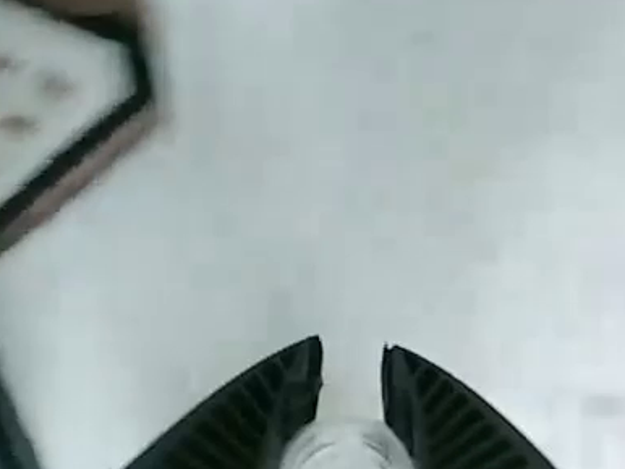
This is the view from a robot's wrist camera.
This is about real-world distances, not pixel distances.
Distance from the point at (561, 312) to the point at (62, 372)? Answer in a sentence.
My estimate is 11.9 centimeters.
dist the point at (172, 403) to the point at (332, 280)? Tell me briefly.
Around 5.1 centimeters, point to point.
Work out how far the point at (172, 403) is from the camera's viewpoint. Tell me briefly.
18.0 centimeters, roughly.
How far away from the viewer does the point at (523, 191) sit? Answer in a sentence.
Its depth is about 15.3 centimeters.
